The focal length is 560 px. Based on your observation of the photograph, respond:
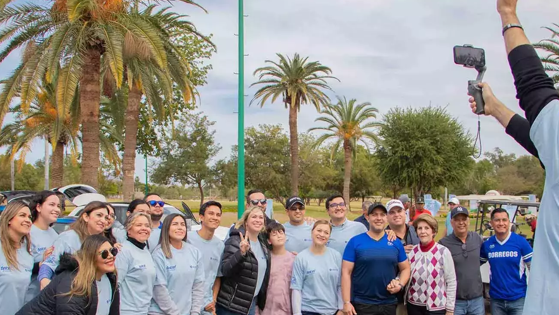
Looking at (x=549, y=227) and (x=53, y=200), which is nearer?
(x=549, y=227)

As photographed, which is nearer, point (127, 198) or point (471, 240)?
point (471, 240)

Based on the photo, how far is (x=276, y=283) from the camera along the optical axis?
652cm

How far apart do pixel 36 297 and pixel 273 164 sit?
46.5m

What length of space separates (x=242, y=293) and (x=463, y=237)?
2954 millimetres

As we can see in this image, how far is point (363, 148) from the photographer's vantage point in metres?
54.7

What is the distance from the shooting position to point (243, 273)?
6.26m

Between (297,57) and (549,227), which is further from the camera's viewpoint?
(297,57)

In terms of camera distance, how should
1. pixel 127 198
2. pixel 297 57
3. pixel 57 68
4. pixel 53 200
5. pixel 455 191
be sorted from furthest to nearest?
pixel 455 191, pixel 297 57, pixel 127 198, pixel 57 68, pixel 53 200

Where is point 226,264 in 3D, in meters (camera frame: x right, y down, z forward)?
(-0.59, 1.19, 6.20)

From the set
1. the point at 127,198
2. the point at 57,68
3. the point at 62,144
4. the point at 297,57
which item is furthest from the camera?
the point at 297,57

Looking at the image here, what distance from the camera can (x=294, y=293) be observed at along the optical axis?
6394 mm

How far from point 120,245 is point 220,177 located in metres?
42.3

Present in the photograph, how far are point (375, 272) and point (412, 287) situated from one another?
0.65 meters

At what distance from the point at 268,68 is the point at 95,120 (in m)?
17.7

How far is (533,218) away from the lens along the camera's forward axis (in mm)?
13299

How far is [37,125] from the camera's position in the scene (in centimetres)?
2665

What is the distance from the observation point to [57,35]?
1570 cm

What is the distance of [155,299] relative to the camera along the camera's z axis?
5601mm

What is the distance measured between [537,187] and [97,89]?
67.0 metres

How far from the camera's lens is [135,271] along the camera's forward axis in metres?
5.32

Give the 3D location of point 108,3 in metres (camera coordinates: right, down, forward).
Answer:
(-4.89, -4.39, 16.39)

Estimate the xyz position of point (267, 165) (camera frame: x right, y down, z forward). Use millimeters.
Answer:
(-1030, 751, 50307)
